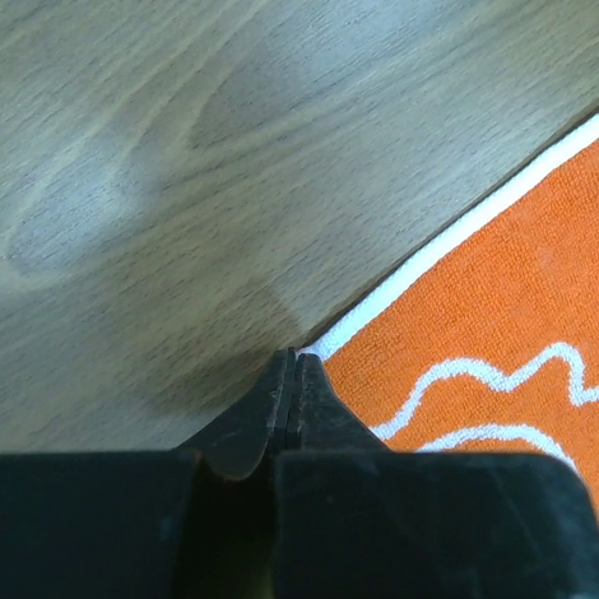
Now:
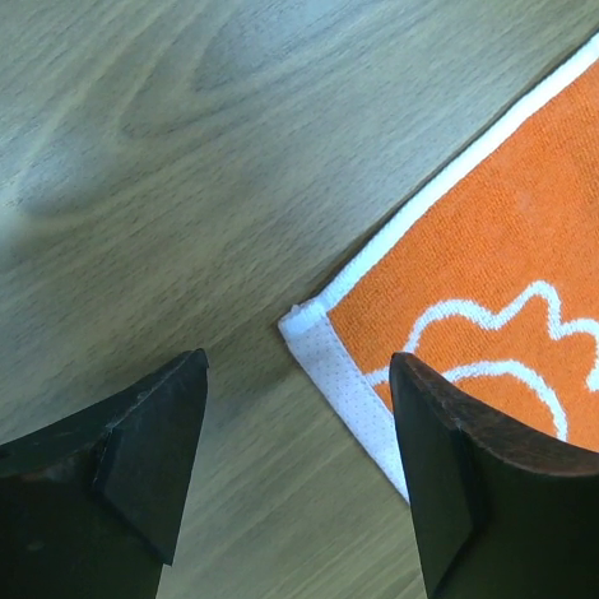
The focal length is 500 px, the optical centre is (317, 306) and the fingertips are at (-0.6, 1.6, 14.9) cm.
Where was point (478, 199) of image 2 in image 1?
[494, 253]
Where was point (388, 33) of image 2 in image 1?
[399, 89]
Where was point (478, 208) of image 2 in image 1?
[494, 263]
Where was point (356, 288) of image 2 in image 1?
[352, 341]
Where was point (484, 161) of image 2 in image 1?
[503, 213]
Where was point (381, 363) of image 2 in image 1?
[377, 421]
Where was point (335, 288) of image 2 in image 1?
[330, 340]
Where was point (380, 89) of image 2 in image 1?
[389, 146]
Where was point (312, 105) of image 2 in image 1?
[316, 162]
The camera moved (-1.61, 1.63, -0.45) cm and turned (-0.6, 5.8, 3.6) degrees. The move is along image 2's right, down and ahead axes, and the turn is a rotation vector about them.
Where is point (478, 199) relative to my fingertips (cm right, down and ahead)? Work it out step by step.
Match in image 1: (494, 253)
Lens distortion: small
Without the rotation = (494, 253) rotated by (0.6, -5.8, -3.6) degrees = (435, 240)
Parallax in x = 435 - 478 = -43 px
Pixels from centre = 435 - 317 = 118 px
Depth = (focal length × move right - pixels from centre × move ahead) / parallax = (500 × (-1.61) - 118 × (-0.45)) / (-43) = (-805 - (-53.1)) / (-43) = -751.9 / (-43) = 17.5 cm
Right of the camera = (x - centre x) × depth / focal length = (478 - 317) × 17.5 / 500 = 5.6 cm
Down from the camera = (y - centre y) × depth / focal length = (199 - 306) × 17.5 / 500 = -3.7 cm
From the fingertips = (right, down, depth) - fingertips = (5.6, -3.7, 17.5) - (-0.6, 1.6, 14.9) = (6.2, -5.3, 2.6) cm
Between the fingers? no
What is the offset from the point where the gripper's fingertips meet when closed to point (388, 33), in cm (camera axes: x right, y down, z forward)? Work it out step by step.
Match in image 1: (399, 89)
Lens distortion: small
Without the rotation = (399, 89) rotated by (0.6, -5.8, -3.6) degrees = (334, 82)
Parallax in x = 334 - 388 = -54 px
Pixels from centre = 334 - 317 = 17 px
Depth = (focal length × move right - pixels from centre × move ahead) / parallax = (500 × (-1.61) - 17 × (-0.45)) / (-54) = (-805 - (-7.65)) / (-54) = -797.35 / (-54) = 14.8 cm
Right of the camera = (x - centre x) × depth / focal length = (388 - 317) × 14.8 / 500 = 2.1 cm
Down from the camera = (y - centre y) × depth / focal length = (33 - 306) × 14.8 / 500 = -8.1 cm
From the fingertips = (right, down, depth) - fingertips = (2.1, -8.1, 14.8) - (-0.6, 1.6, 14.9) = (2.7, -9.7, -0.1) cm
Between the fingers? no
